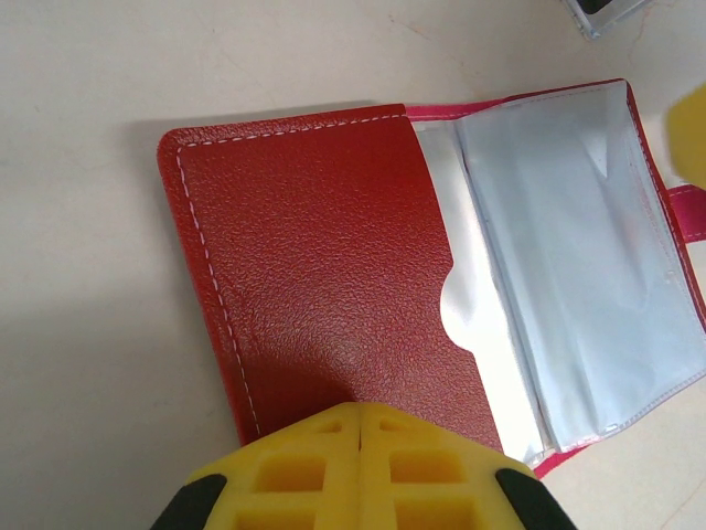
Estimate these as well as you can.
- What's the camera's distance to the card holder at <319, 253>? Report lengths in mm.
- About 92 millimeters.
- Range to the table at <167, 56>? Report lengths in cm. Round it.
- Looks like 9 centimeters.
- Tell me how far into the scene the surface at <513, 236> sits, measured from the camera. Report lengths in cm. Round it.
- I'd estimate 12 centimeters.
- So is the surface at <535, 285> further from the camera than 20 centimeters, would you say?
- no
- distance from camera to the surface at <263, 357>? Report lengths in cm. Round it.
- About 9 centimeters from the camera.
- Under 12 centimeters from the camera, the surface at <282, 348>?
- yes
